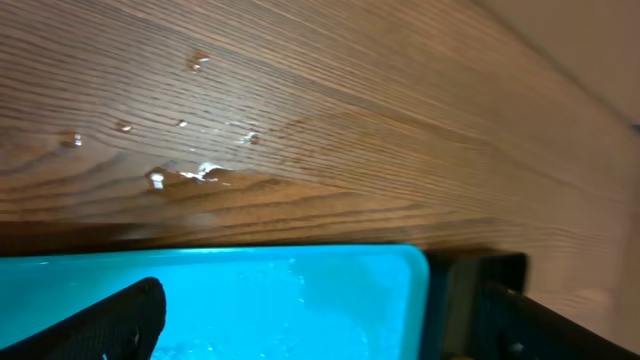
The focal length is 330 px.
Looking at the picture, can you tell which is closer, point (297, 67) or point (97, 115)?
point (97, 115)

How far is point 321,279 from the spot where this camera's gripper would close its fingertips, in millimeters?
222

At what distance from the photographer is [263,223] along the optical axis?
27.5cm

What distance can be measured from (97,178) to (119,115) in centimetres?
4.3

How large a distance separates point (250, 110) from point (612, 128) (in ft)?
2.613

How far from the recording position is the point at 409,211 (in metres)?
0.370

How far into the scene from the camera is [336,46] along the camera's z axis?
0.295 m

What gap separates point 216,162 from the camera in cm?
24.9

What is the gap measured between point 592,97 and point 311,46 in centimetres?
62.0

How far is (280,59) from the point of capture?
268 millimetres

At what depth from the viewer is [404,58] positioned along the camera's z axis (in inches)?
13.45

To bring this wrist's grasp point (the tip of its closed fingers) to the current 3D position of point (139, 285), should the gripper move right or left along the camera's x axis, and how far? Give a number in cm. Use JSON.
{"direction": "left", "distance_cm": 4.7}

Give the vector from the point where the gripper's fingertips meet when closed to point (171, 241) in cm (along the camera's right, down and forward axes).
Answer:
(-10.9, 1.1, 14.2)

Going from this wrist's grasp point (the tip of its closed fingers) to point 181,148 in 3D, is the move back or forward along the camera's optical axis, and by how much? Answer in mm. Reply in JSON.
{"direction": "forward", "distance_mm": 139}

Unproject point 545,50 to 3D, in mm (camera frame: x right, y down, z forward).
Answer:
(346, -202, 497)

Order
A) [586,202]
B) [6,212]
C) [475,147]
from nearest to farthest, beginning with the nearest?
[6,212], [475,147], [586,202]

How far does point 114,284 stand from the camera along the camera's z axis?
21.8cm

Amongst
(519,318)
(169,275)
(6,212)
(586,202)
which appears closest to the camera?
(519,318)

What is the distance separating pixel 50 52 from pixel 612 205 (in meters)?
0.991

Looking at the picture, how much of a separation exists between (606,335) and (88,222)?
110.5cm

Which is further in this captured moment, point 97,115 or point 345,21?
point 345,21

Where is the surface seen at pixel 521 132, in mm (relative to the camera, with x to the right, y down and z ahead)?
(300, -73, 484)

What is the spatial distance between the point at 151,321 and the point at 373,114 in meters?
0.279

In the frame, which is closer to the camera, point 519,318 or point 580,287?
point 519,318

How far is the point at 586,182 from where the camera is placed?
25.04 inches

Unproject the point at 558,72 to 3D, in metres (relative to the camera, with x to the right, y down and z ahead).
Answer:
(0.389, -0.178, 0.528)

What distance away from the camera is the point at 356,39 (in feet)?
1.004
